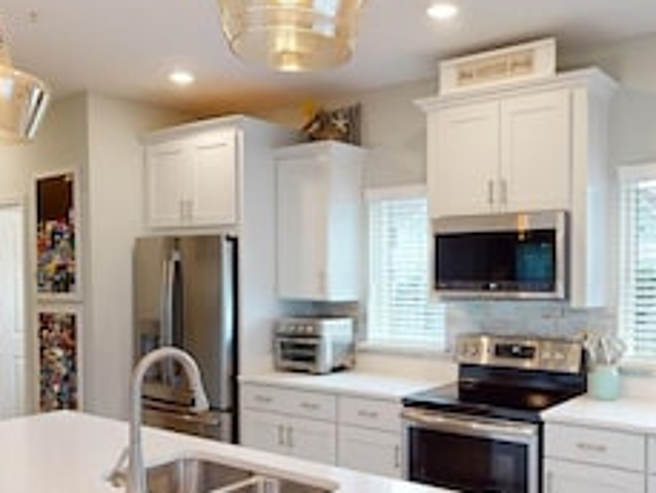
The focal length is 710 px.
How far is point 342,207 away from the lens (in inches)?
170

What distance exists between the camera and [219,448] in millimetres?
2359

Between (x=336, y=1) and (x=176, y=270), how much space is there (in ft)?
10.9

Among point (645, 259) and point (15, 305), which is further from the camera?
point (15, 305)

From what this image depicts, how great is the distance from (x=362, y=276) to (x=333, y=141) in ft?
2.73

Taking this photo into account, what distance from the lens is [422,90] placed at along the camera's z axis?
425cm

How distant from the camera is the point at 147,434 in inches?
99.5

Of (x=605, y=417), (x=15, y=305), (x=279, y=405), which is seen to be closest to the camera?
(x=605, y=417)

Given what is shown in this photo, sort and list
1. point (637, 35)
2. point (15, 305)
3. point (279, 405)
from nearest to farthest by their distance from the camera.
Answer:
point (637, 35) → point (279, 405) → point (15, 305)

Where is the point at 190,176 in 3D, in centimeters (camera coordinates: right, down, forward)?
(-83, -42, 460)

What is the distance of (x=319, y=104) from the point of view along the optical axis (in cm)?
468

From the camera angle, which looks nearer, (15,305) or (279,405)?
(279,405)

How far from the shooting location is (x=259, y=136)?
4.47m

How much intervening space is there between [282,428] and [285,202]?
4.52 feet

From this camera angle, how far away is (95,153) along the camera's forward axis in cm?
472

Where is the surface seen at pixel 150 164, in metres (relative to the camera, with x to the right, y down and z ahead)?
(-1.13, -0.51, 4.86)

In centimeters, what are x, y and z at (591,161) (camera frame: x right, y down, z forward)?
(124, -39, 324)

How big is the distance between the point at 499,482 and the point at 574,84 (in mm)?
1842

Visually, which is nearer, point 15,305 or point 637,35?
point 637,35

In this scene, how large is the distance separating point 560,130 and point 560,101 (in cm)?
13

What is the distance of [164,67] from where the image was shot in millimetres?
4172

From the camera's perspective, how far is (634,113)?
3.37 m

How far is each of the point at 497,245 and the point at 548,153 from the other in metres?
0.50
